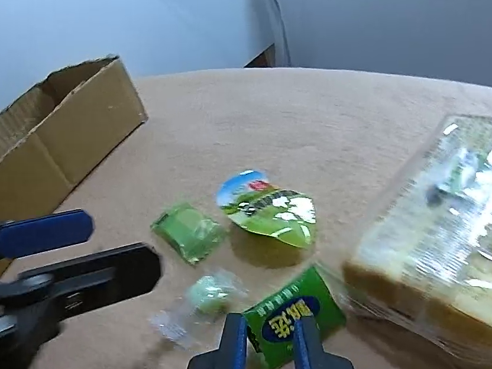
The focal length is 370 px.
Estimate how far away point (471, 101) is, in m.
0.205
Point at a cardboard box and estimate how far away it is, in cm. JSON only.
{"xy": [38, 149], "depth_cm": 21.8}
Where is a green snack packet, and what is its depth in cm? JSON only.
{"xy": [182, 226], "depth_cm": 18.8}
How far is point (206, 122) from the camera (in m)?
0.267
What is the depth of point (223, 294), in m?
0.153
